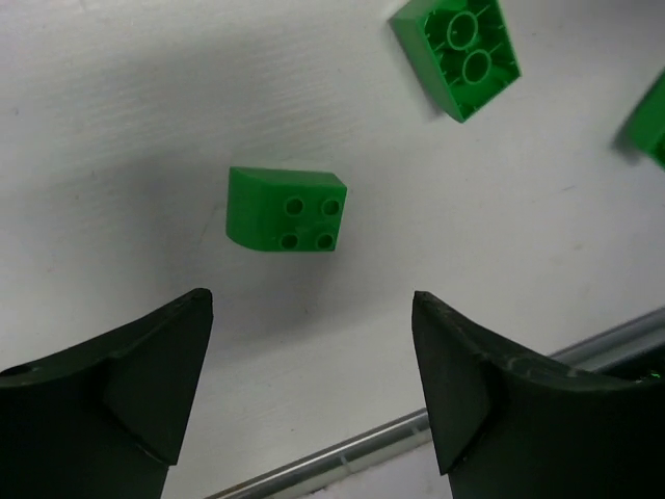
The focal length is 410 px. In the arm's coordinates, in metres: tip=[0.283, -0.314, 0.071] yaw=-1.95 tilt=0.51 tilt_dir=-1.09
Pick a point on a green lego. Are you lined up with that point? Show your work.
Green lego: pixel (455, 41)
Spot straight below the gripper: (285, 254)
Offset right in the picture: about 0.071 m
Offset up in the picture: about 0.083 m
Picture right, in the arm's axes = (cos(yaw), sin(yaw)) = (cos(-1.95), sin(-1.95)) = (-0.370, -0.929)
Picture up, in the arm's axes = (-sin(yaw), cos(yaw)) = (0.929, -0.370)
Move = offset right * picture right + offset up * picture up = 0.071 * (-0.370, -0.929) + 0.083 * (0.929, -0.370) = (0.051, -0.097) m
New position = tip + move = (0.283, -0.314) + (0.051, -0.097) = (0.334, -0.411) m
Distance to move = sqrt(0.051^2 + (-0.097)^2) = 0.110 m
Lined up (within 0.02 m)? 0.110 >= 0.02, so no
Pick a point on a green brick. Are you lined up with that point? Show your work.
Green brick: pixel (645, 130)
Spot straight below the gripper: (285, 254)
Offset right in the picture: about 0.204 m
Offset up in the picture: about 0.038 m
Picture right, in the arm's axes = (cos(yaw), sin(yaw)) = (cos(-1.95), sin(-1.95)) = (-0.370, -0.929)
Picture up, in the arm's axes = (-sin(yaw), cos(yaw)) = (0.929, -0.370)
Move = offset right * picture right + offset up * picture up = 0.204 * (-0.370, -0.929) + 0.038 * (0.929, -0.370) = (-0.040, -0.204) m
New position = tip + move = (0.283, -0.314) + (-0.040, -0.204) = (0.243, -0.518) m
Distance to move = sqrt((-0.040)^2 + (-0.204)^2) = 0.208 m
Lined up (within 0.02 m)? 0.208 >= 0.02, so no
